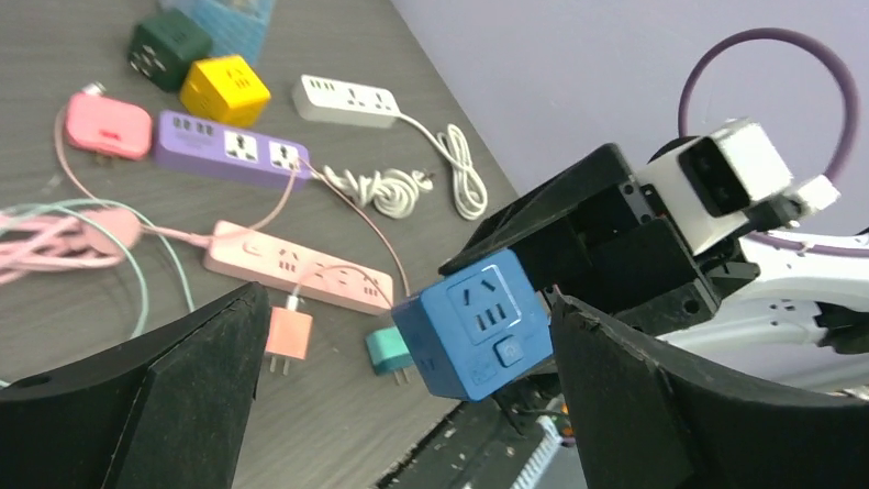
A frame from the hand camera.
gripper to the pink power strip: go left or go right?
left

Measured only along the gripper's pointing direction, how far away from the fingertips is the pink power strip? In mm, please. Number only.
196

